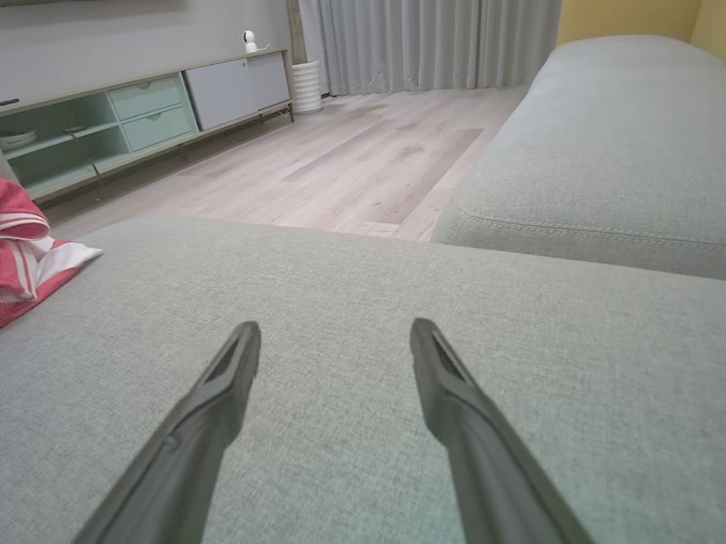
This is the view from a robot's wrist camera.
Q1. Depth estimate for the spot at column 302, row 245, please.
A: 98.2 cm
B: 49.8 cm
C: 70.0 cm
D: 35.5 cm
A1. D

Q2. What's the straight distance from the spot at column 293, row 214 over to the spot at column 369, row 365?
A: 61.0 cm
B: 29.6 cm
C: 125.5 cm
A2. C

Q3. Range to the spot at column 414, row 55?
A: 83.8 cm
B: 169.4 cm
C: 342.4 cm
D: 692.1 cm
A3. C

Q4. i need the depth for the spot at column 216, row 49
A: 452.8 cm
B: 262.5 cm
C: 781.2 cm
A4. B

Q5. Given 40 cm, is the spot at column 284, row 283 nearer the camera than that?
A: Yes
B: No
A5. A

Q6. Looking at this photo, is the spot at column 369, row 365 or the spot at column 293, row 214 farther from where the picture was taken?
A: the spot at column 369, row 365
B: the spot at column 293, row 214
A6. B

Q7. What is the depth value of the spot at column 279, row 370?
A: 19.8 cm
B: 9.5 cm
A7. A

